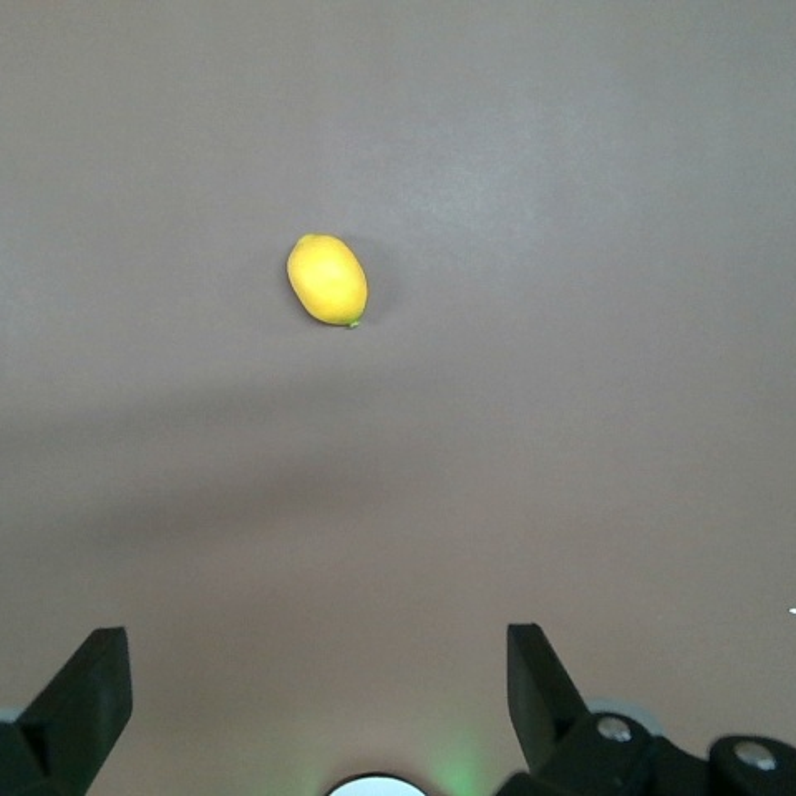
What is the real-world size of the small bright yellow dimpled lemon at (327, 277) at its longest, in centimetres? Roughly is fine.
About 9 cm
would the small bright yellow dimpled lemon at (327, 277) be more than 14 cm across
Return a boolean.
False
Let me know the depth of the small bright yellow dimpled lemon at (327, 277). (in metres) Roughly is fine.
About 0.56 m
